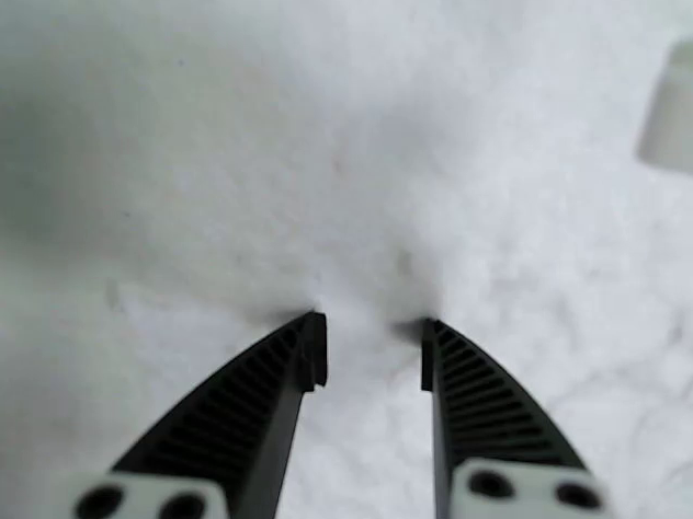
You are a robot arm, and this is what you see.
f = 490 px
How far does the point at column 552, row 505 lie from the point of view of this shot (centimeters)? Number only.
7.1
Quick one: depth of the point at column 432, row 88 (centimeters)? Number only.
11.5
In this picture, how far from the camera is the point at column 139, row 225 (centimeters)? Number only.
13.5
